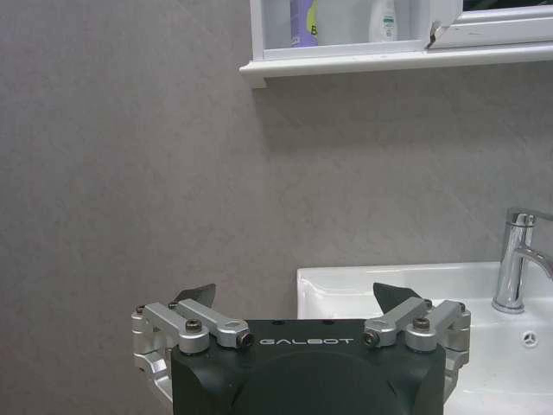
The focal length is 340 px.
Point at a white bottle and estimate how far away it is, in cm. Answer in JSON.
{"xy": [383, 25], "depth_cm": 55.4}
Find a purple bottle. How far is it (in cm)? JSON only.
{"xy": [304, 17], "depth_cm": 54.9}
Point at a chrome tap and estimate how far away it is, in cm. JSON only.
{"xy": [517, 251], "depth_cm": 59.5}
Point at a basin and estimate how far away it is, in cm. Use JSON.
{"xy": [505, 379], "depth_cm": 58.0}
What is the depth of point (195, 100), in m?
0.669
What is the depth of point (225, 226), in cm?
71.0
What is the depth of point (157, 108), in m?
0.676
